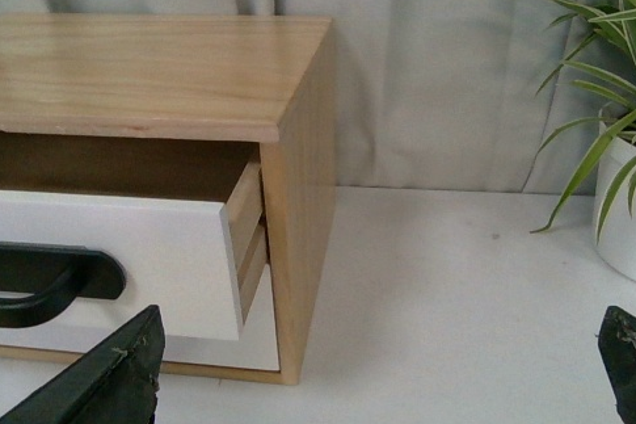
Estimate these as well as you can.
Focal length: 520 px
1. How much reach is still needed along the approach axis to get level with the drawer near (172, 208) (cm)?
12.0 centimetres
2. How much lateral travel brings the tool tip in line with the drawer (cm)?
left 7.7 centimetres
